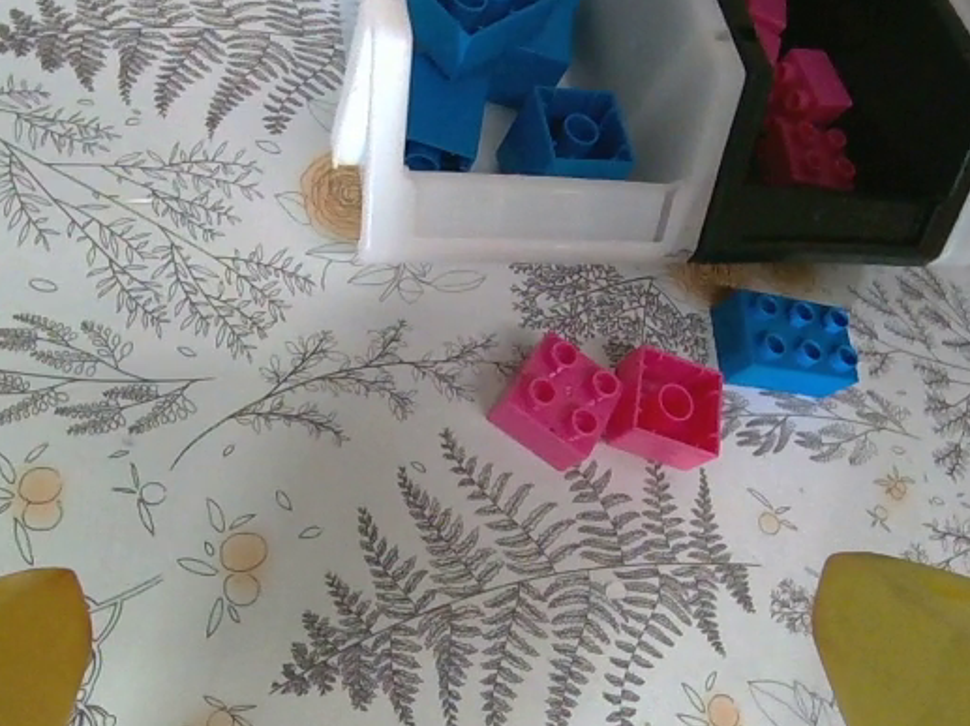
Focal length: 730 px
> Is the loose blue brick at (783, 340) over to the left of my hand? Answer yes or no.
no
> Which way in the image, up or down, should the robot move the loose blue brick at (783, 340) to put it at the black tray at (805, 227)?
up
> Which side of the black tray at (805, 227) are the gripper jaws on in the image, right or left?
left
